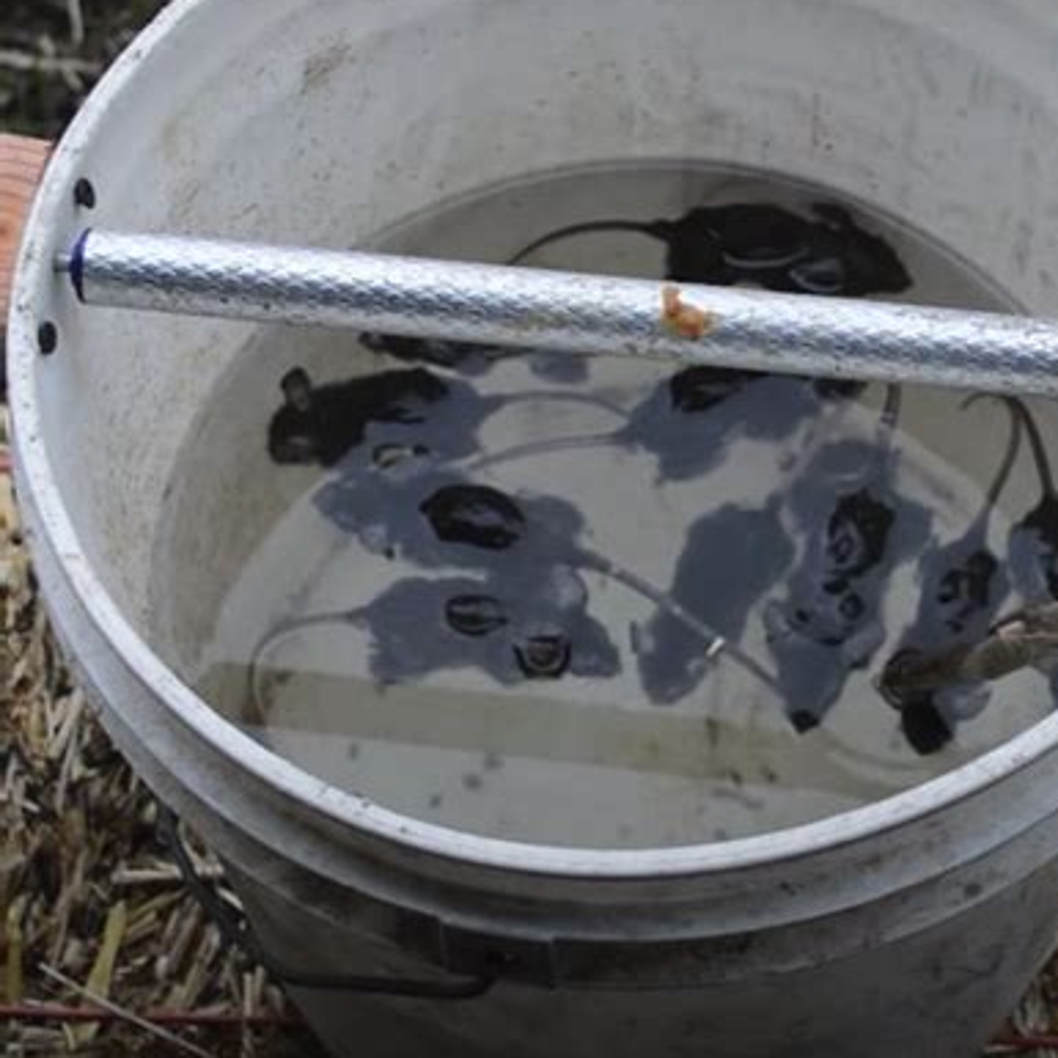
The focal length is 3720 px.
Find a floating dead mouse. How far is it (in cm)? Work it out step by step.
Location: (762, 248)
Edges: (520, 251), (902, 265)
Size in pixels = sqrt((902 - 520)^2 + (265 - 251)^2) = 382 px
Actual size ≈ 11.1 cm
Depth = focal length * actual size / size in pixels = 3720 * 11.1 / 382 = 108.1 cm
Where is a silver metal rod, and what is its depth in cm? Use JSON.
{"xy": [663, 322], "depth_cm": 87.1}
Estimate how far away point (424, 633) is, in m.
1.033
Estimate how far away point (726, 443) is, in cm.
107.0
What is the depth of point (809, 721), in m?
1.015
